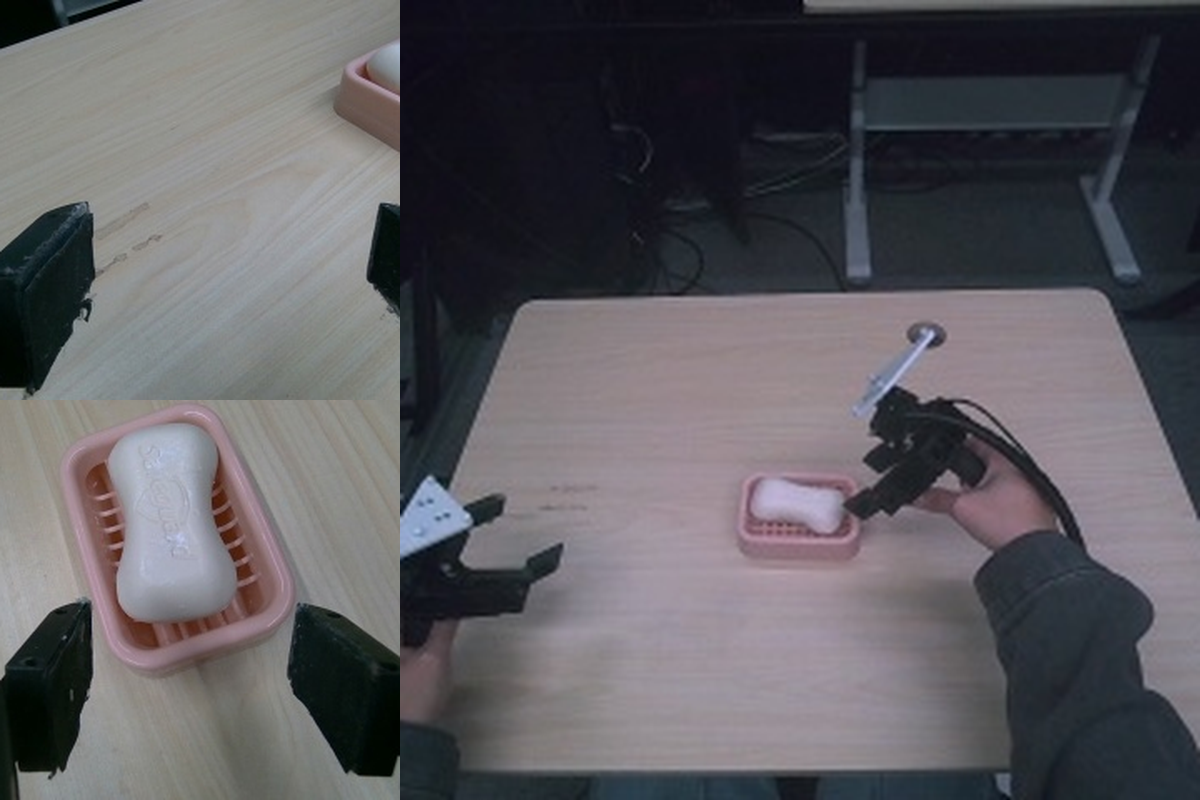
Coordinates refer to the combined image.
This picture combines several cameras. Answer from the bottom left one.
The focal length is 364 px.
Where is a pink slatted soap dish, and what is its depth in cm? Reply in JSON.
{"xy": [269, 582], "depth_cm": 15.8}
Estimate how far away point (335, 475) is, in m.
0.196
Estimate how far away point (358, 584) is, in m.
0.181
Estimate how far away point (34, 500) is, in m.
0.215
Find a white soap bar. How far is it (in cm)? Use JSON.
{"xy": [172, 525], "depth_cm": 14.5}
